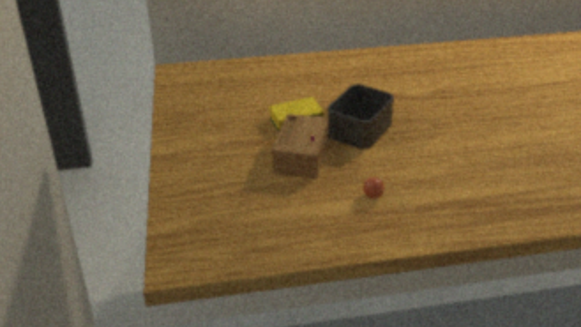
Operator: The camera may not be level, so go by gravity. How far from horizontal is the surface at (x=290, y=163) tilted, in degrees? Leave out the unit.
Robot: 90
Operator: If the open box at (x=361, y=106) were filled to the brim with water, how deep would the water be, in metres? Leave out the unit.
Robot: 0.055
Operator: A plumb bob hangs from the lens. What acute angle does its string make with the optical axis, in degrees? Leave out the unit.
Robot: 53
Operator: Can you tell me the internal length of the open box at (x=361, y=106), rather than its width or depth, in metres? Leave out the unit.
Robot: 0.106
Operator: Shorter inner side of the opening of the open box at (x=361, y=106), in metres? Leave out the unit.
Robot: 0.082
